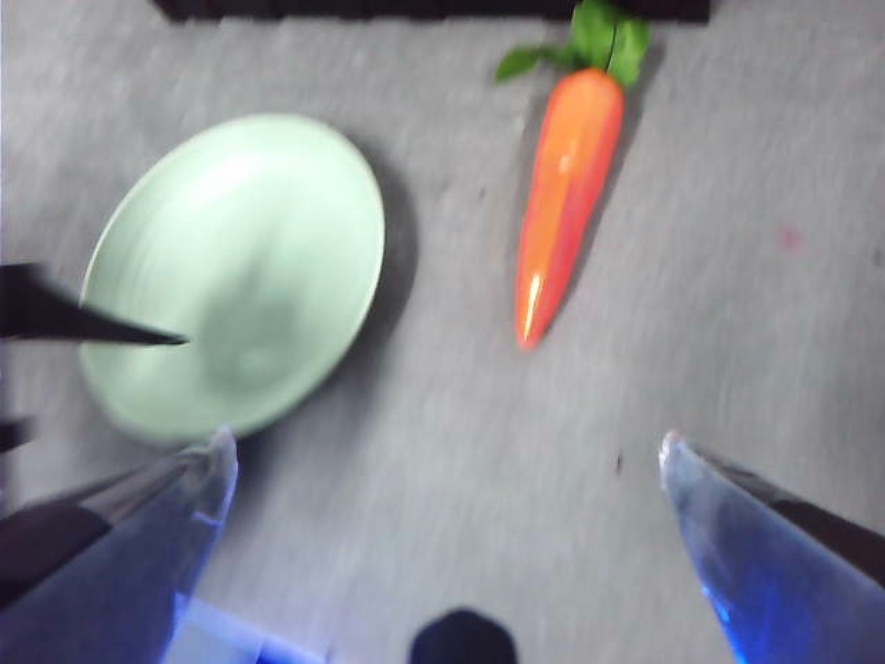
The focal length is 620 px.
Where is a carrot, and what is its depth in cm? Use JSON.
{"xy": [564, 180], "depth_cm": 30.8}
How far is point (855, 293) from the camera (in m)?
0.282
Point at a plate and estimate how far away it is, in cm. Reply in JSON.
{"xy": [235, 262], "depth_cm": 39.0}
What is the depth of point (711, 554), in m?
0.113
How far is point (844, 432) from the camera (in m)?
0.265
